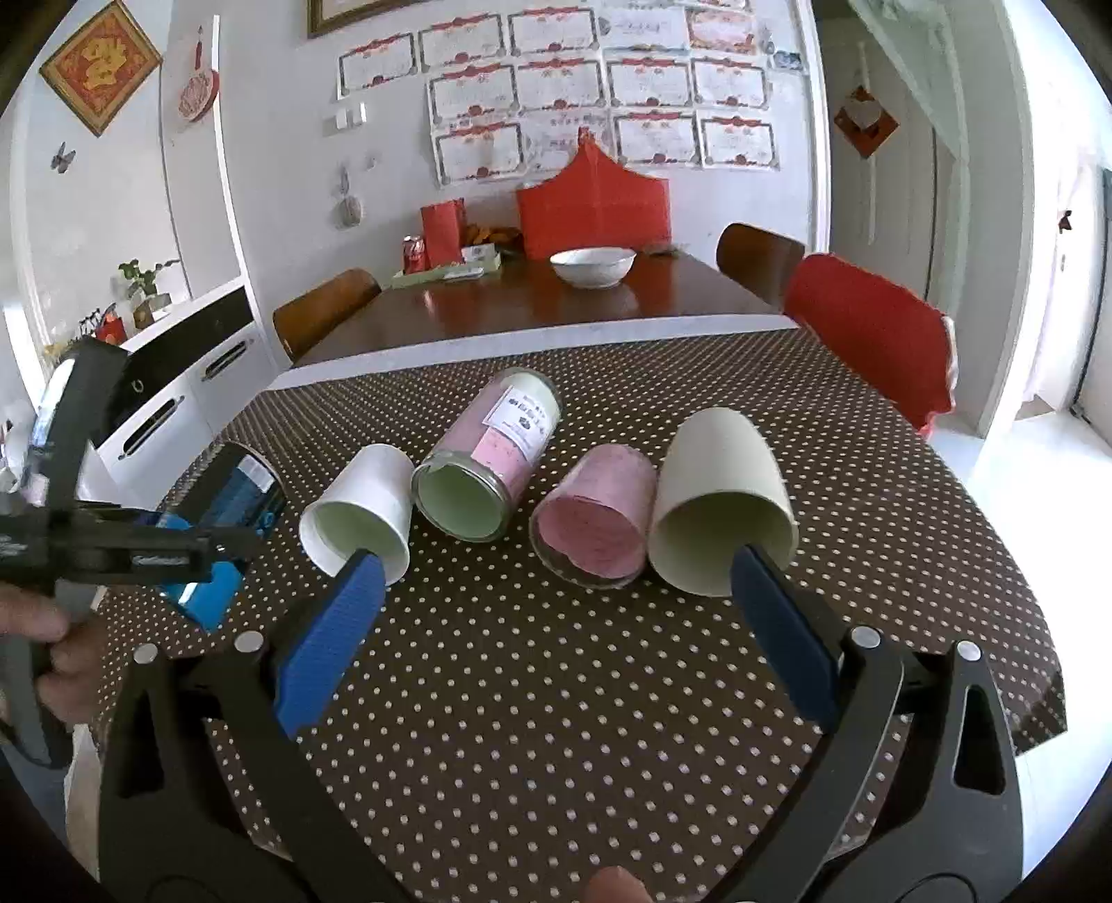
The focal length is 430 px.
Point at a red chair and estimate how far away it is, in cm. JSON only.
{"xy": [869, 333], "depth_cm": 51.9}
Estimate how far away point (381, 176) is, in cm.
112.0
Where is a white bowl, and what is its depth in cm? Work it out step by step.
Pixel: (593, 267)
Edges: (552, 268), (630, 268)
Apparent size = 630 - 552 = 78 px
Actual size ≈ 15.0 cm
Depth = focal length · actual size / apparent size = 430 · 15.0 / 78 = 82.7 cm
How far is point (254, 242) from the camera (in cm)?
118.4
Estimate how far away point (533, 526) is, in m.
0.237
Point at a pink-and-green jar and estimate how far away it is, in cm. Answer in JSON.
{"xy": [487, 465], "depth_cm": 25.7}
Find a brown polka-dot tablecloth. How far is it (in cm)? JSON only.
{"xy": [557, 695], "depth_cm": 18.5}
